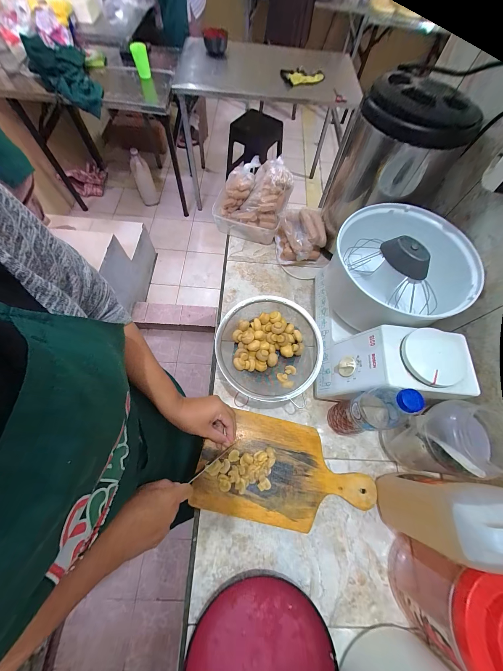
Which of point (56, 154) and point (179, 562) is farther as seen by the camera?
point (56, 154)

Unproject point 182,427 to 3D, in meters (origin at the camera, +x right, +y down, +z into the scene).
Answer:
(-0.123, 0.165, 0.428)

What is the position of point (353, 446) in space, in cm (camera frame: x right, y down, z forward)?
(21.9, 23.9, 51.5)

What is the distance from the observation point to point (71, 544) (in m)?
0.219

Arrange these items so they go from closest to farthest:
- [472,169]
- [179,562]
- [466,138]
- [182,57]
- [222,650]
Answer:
[222,650] < [466,138] < [472,169] < [179,562] < [182,57]

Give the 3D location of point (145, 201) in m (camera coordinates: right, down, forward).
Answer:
(-0.827, -1.050, 1.870)

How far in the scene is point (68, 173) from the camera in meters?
1.724

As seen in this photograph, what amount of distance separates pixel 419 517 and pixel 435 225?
538mm

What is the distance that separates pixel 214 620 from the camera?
388 millimetres

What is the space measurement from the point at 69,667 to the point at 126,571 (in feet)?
1.022

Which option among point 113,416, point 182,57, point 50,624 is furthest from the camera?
point 182,57

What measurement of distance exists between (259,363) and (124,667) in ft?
4.451

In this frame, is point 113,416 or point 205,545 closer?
point 113,416

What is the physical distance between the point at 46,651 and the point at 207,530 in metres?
1.096

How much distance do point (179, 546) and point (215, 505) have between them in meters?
0.899

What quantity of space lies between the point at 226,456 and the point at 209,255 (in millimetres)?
1539

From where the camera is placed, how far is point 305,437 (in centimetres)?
50.2

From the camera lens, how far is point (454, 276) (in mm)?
517

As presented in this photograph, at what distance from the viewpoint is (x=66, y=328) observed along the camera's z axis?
0.196 meters

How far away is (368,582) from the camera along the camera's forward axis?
1.386 ft

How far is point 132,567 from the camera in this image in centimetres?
102.9

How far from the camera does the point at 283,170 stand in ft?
2.230

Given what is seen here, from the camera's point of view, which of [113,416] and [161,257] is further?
[161,257]
